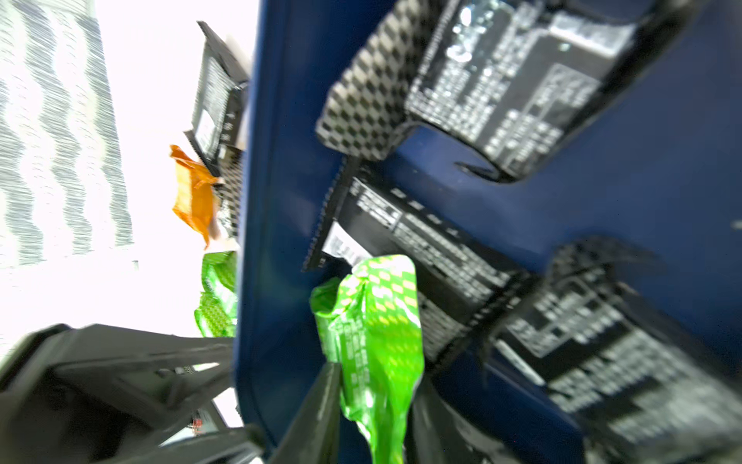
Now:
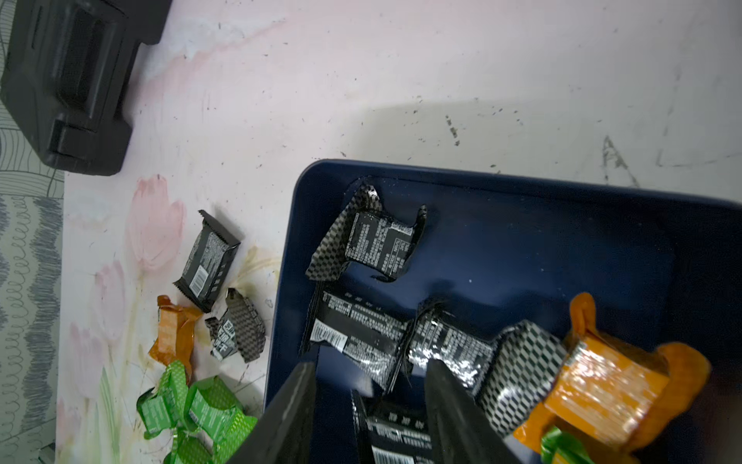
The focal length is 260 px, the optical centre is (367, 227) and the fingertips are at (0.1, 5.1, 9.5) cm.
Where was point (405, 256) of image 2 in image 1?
[571, 120]
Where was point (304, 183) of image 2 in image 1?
out of view
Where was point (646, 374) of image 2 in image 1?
out of view
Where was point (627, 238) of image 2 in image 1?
out of view
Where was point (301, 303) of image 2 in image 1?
[314, 189]
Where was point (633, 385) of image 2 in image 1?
out of view
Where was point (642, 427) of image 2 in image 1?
out of view
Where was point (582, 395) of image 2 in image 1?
out of view
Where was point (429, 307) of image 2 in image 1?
[592, 264]
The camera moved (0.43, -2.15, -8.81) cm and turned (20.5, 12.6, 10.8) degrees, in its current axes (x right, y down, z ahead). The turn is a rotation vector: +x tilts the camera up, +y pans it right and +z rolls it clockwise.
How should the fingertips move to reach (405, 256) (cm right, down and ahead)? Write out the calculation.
Match in image 1: (571, 120)
Lens distortion: small
With the camera's turn undone = (571, 120) rotated by (-20.5, -12.6, -10.8) degrees = (468, 201)
Disparity in x = 468 - 405 = 63 px
Pixels from centre = 468 - 367 = 101 px
Depth = (focal length · move right - pixels from centre · move ahead) / disparity = (260 · 0.43 - 101 · (-8.81)) / 63 = (111.8 - (-889.81)) / 63 = 1001.61 / 63 = 15.9 cm
Right of the camera ≈ 2.4 cm
Down from the camera ≈ 1.6 cm
Offset = (right, down, depth) - fingertips = (2.4, 1.6, 15.9) - (0.1, 5.1, 9.5) = (2.3, -3.5, 6.4) cm
Between the fingers? no
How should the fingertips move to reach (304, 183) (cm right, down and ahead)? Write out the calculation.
Match in image 1: out of view, so can't triangulate
Depth ≈ 14.6 cm
Right of the camera ≈ -3.5 cm
Down from the camera ≈ -2.3 cm
Offset = (right, down, depth) - fingertips = (-3.5, -2.3, 14.6) - (0.1, 5.1, 9.5) = (-3.6, -7.4, 5.1) cm
Between the fingers? no
